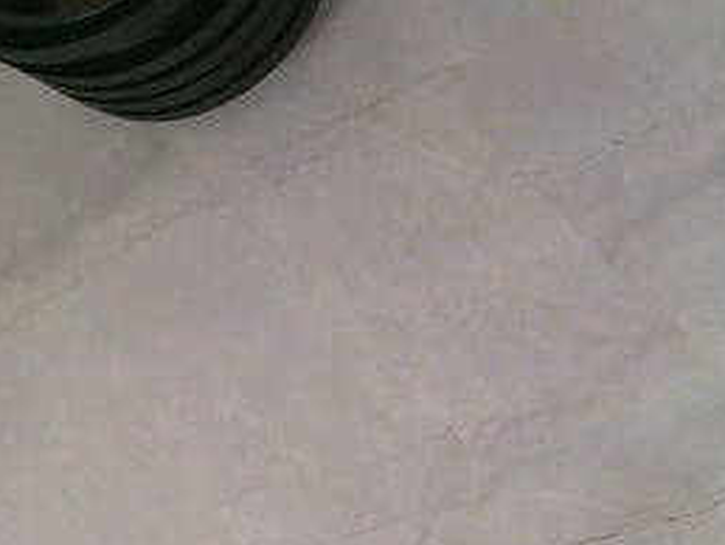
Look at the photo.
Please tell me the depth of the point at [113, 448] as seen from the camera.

27.9 centimetres

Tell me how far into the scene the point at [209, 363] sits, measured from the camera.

27.7 centimetres

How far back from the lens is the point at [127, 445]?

27.8 centimetres

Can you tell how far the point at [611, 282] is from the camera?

25.9 centimetres

